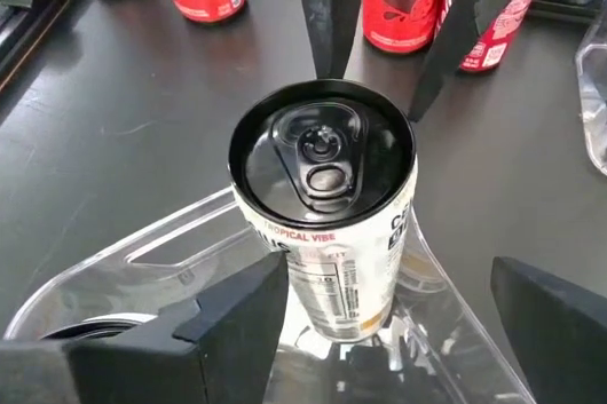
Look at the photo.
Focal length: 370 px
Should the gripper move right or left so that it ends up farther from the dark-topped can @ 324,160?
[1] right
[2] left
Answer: 1
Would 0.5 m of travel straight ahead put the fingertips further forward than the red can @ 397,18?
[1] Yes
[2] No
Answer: 1
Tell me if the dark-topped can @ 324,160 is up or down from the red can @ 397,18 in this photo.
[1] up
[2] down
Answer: 2
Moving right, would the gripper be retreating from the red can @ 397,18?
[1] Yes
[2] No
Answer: 2
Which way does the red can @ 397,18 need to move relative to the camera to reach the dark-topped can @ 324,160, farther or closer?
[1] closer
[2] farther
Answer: 1
